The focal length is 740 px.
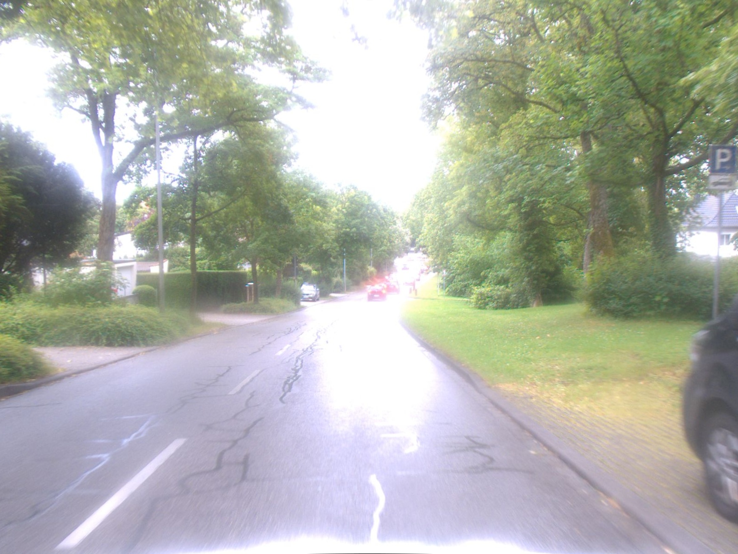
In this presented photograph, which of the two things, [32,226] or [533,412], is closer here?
[533,412]

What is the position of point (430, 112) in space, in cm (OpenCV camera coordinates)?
(184, -468, 2229)

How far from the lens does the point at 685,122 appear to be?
1520 centimetres

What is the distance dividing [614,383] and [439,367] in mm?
4050

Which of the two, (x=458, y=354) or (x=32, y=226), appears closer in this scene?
(x=458, y=354)

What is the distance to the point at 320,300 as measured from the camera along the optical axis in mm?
72793

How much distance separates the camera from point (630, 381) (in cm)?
1093

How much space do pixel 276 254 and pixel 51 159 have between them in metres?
21.7

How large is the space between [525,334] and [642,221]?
664 inches

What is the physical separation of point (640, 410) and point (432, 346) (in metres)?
9.19

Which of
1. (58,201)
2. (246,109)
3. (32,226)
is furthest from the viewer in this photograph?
(58,201)

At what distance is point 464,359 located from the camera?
13.7 metres

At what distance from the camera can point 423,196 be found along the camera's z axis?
67028 mm

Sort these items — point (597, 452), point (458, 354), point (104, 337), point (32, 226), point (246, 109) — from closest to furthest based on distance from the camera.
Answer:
point (597, 452), point (458, 354), point (104, 337), point (246, 109), point (32, 226)

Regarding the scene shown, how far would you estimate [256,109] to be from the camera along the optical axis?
24534 millimetres

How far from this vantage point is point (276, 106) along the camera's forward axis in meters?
23.0

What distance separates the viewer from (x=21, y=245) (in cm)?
2900

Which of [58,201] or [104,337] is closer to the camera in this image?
[104,337]

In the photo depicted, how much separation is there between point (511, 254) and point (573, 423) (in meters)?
35.2

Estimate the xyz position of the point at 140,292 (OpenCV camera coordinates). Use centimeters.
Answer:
(-1170, 78, 3810)

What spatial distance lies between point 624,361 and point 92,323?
14.0 meters

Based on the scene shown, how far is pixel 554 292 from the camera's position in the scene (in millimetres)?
42801

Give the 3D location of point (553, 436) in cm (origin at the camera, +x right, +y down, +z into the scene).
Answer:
(183, 151, 740)
